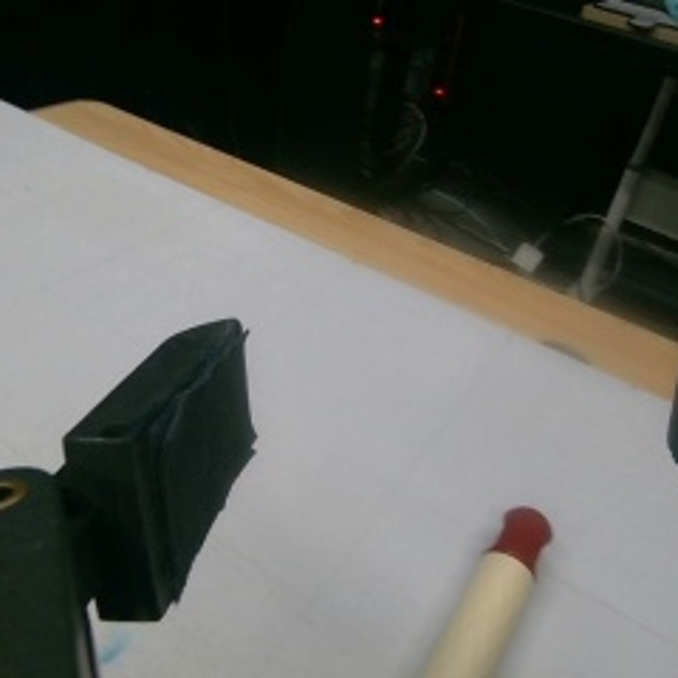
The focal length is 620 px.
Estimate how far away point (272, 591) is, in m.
0.237
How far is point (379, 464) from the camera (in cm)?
29.3
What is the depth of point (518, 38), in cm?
164.6
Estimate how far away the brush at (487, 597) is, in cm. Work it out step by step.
Physical size ≈ 2.2 cm
Edge pixels: (466, 586), (521, 615)
Size in pixels = √((521 − 466)² + (615 − 586)²) = 62 px
Depth = focal length × physical size / size in pixels = 620 × 2.2 / 62 = 22.0 cm
